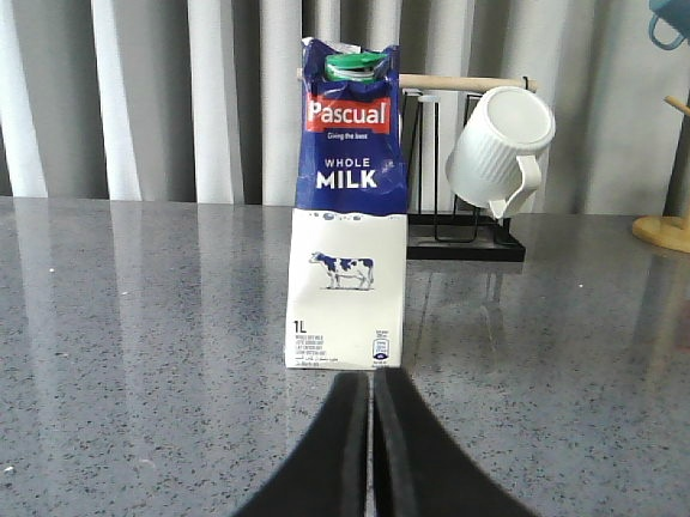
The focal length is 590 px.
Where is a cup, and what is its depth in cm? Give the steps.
Location: (494, 170)
Edge pixels: (474, 205), (535, 96)
Span in pixels = √((535 - 474)² + (205 - 96)²) = 125 px
Actual span ≈ 11.8 cm
Depth = focal length · actual span / span in pixels = 590 · 11.8 / 125 = 55.7 cm
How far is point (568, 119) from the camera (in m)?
0.787
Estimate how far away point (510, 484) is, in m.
0.291
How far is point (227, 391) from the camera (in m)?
0.352
